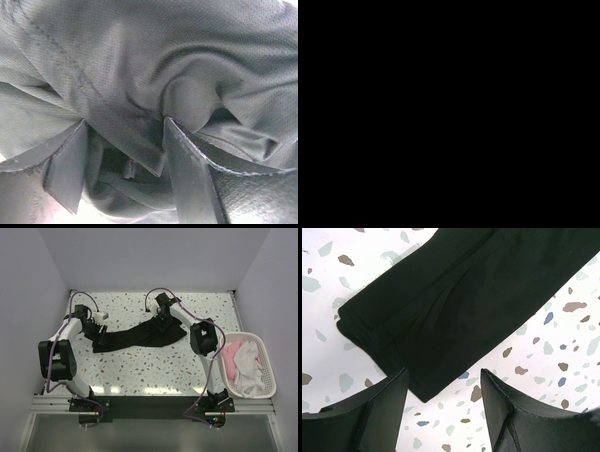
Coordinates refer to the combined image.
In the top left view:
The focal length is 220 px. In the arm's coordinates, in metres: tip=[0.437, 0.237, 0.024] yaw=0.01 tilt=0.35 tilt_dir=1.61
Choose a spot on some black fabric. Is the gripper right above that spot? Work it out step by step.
Black fabric: at (130, 42)
Spot straight below the gripper: (126, 121)
Offset right in the image ≈ 0.003 m
Offset up in the image ≈ 0.057 m
Image right, in the arm's axes = (cos(yaw), sin(yaw)) = (cos(0.01), sin(0.01)) = (1.000, 0.010)
Image up, in the arm's axes = (-sin(yaw), cos(yaw)) = (-0.010, 1.000)
Move = offset right * image right + offset up * image up = 0.003 * (1.000, 0.010) + 0.057 * (-0.010, 1.000) = (0.002, 0.057) m
Goal = tip + move = (0.437, 0.237) + (0.002, 0.057) = (0.439, 0.294) m
Distance to move = sqrt(0.002^2 + 0.057^2) = 0.057 m
Lined up (within 0.02 m)? 0.057 >= 0.02, so no
